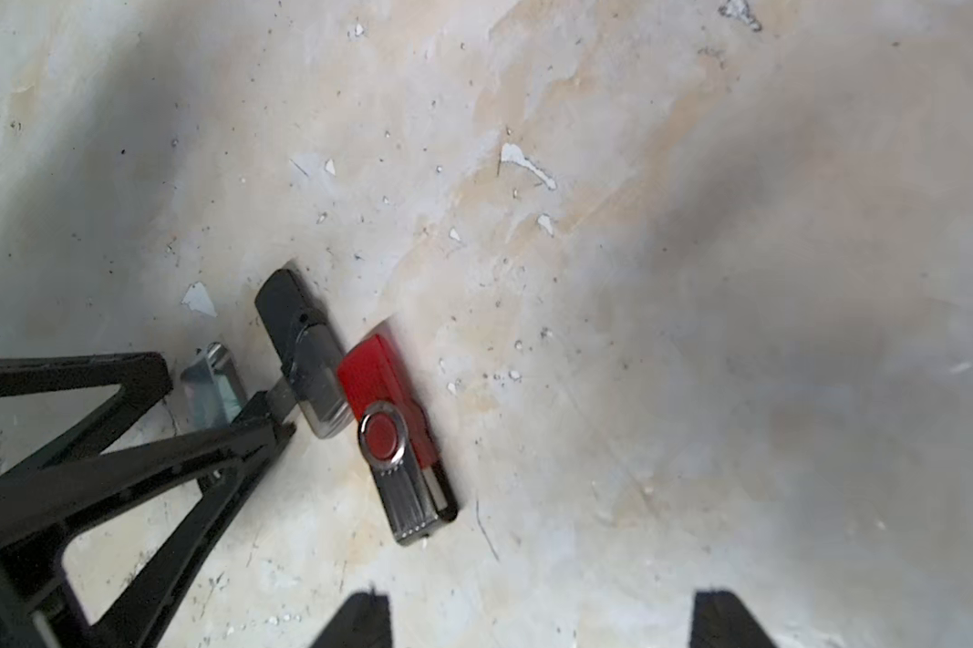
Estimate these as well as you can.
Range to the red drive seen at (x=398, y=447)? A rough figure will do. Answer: 7 inches.
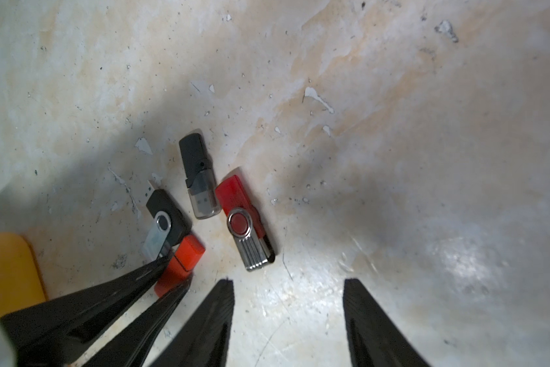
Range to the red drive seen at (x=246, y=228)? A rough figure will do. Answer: 5 inches.
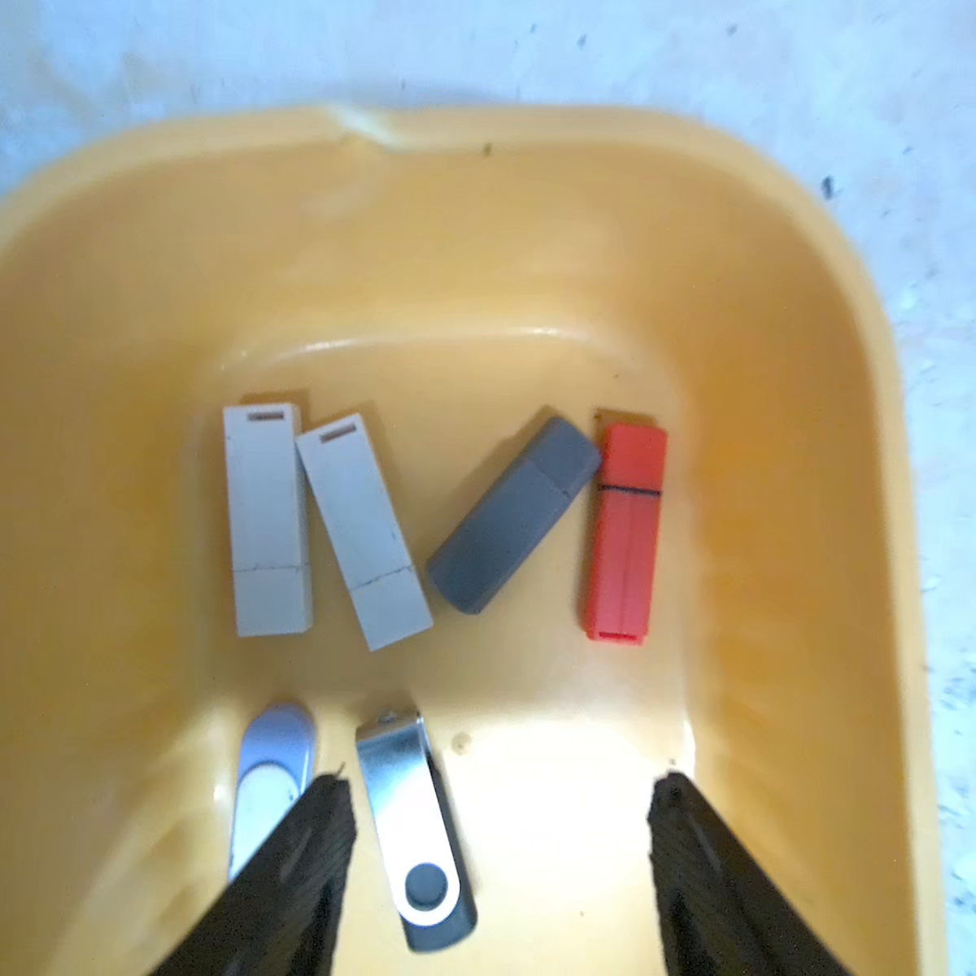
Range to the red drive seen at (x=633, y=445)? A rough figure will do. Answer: 6 inches.
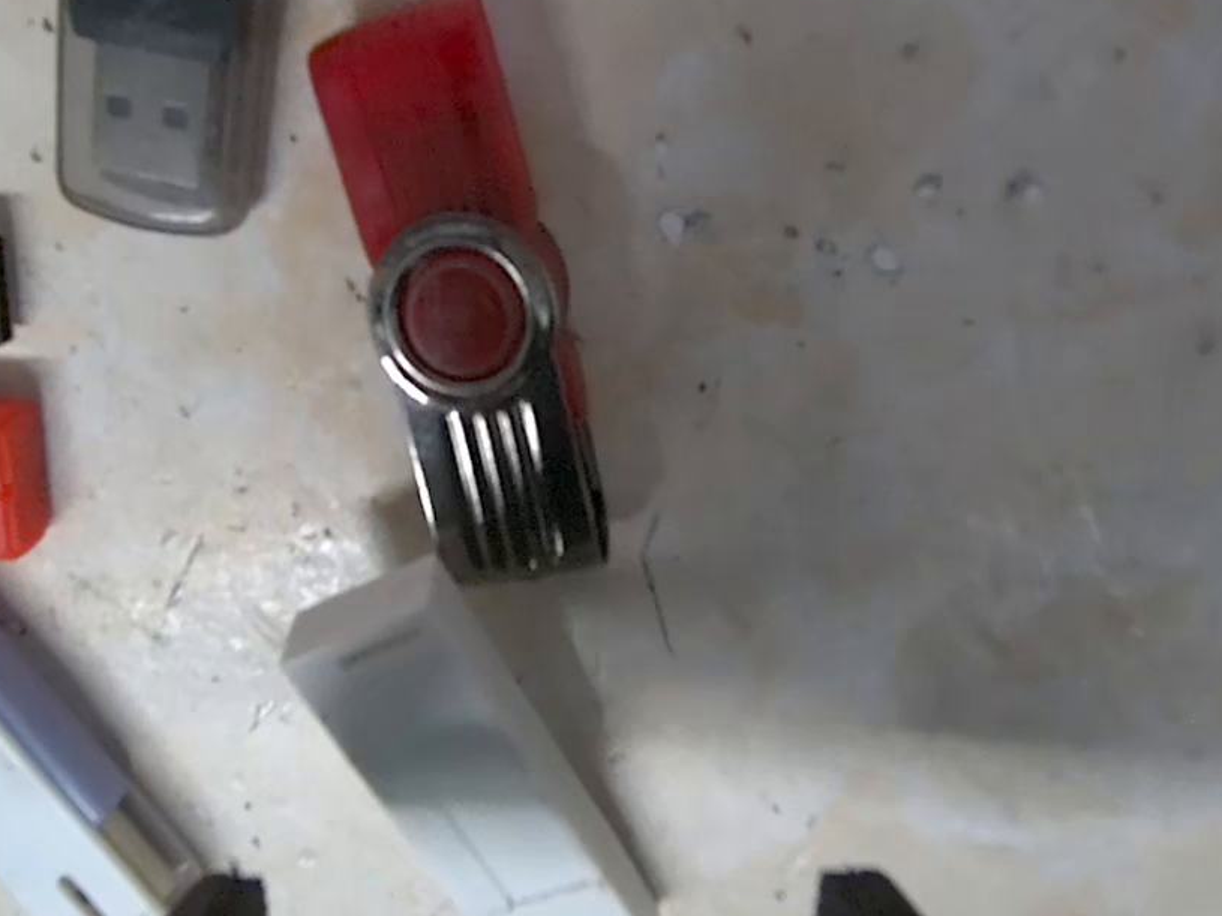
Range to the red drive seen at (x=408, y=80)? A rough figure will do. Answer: 4 inches.
